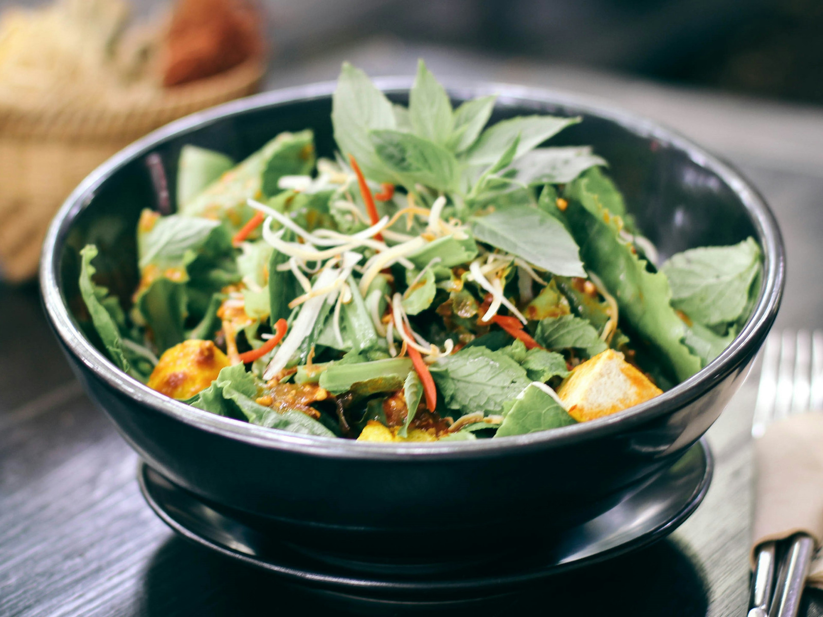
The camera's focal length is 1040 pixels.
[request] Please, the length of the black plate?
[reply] 14.1 centimetres
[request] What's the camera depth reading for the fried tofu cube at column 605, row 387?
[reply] 29.2 centimetres
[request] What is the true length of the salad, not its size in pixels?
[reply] 21.5 centimetres
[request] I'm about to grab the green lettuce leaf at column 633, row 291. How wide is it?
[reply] 4.4 centimetres
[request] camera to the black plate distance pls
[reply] 27.4 centimetres
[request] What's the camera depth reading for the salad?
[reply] 32.6 centimetres
